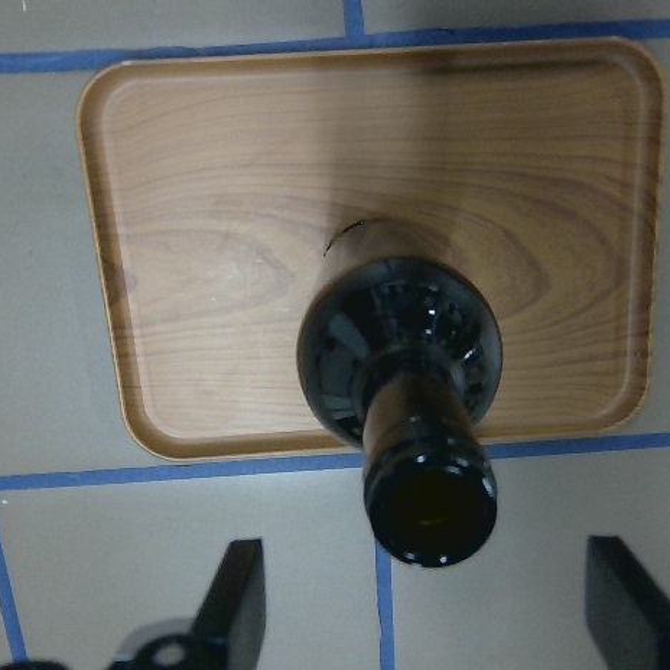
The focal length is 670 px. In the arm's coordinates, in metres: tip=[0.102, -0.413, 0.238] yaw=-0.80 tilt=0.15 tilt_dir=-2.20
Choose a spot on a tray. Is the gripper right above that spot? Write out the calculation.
Tray: pixel (516, 153)
Where the gripper would land: (422, 565)
Error right in the image ≈ 0.074 m
Error up in the image ≈ 0.095 m
Image right, in the arm's axes = (cos(yaw), sin(yaw)) = (cos(-0.80), sin(-0.80)) = (0.697, -0.717)
Image up, in the arm's axes = (-sin(yaw), cos(yaw)) = (0.717, 0.697)
Move = error right * image right + error up * image up = 0.074 * (0.697, -0.717) + 0.095 * (0.717, 0.697) = (0.120, 0.013) m
New position = tip + move = (0.102, -0.413) + (0.120, 0.013) = (0.222, -0.400) m
Length of the move = sqrt(0.120^2 + 0.013^2) = 0.121 m
Lined up (within 0.02 m)? 0.121 >= 0.02, so no
